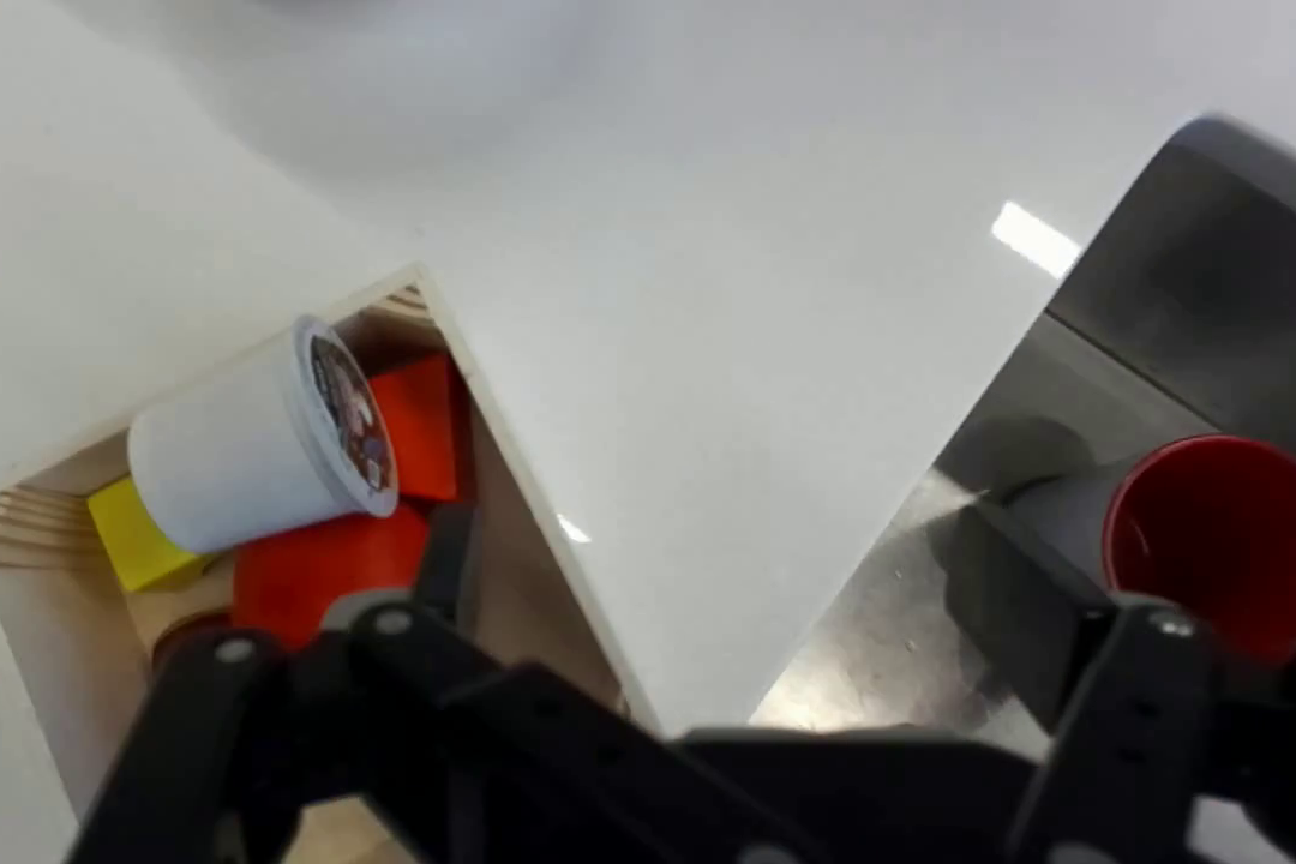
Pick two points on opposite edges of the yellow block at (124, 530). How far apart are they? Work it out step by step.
Physical span ~ 3.1 cm
Edge pixels: (92, 497), (174, 581)
Span in pixels = sqrt((174 - 92)**2 + (581 - 497)**2) = 117 px
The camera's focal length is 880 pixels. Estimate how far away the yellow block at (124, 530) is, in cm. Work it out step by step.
Depth = focal length * physical span / span in pixels = 880 * 3.1 / 117 = 23.3 cm
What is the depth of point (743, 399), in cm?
27.1
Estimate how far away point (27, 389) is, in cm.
28.0
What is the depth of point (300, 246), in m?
0.284
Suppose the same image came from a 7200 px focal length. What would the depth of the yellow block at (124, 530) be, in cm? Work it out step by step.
Depth = focal length * physical span / span in pixels = 7200 * 3.1 / 117 = 190.8 cm
